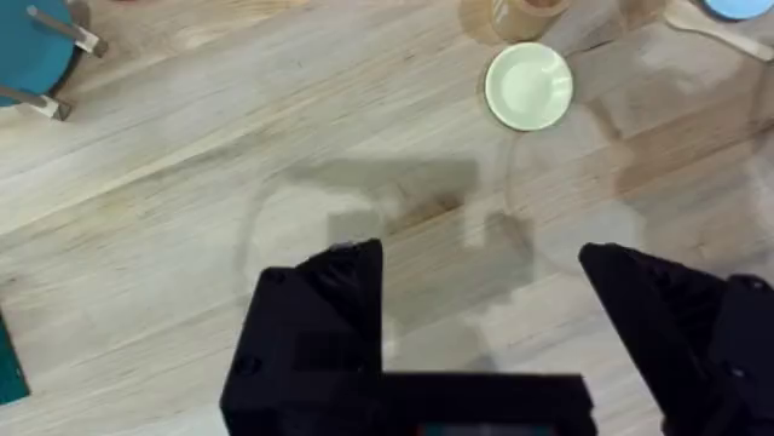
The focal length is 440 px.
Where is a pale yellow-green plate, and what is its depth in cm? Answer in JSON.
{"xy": [527, 90], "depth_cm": 40.4}
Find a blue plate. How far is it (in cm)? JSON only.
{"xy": [36, 50], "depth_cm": 36.6}
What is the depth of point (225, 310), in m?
0.411
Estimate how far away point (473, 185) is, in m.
0.412
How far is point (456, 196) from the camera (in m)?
0.412
